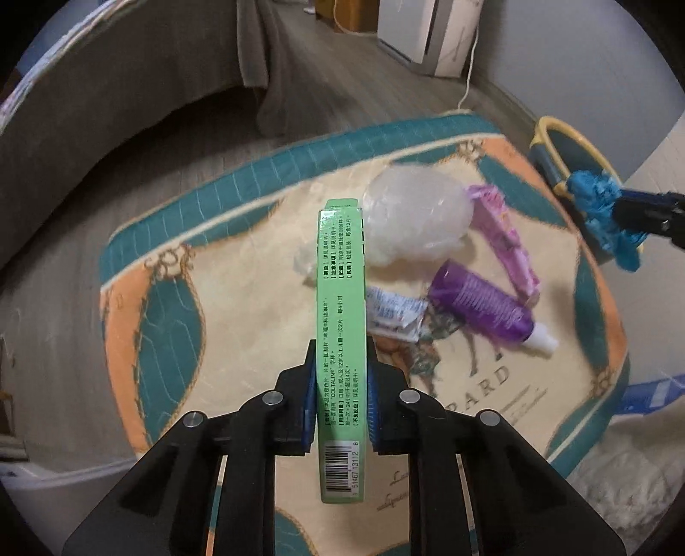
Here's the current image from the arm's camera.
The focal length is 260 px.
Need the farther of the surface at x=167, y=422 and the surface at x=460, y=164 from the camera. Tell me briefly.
The surface at x=460, y=164, I'd say.

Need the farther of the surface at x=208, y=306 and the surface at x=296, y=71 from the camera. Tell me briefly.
The surface at x=296, y=71, I'd say.

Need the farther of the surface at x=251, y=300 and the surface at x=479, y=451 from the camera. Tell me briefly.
The surface at x=251, y=300, I'd say.

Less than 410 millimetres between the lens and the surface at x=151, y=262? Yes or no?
yes

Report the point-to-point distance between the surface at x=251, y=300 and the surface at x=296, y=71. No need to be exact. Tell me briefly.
Around 947 millimetres.

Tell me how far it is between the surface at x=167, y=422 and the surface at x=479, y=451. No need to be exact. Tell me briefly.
roughly 210 millimetres

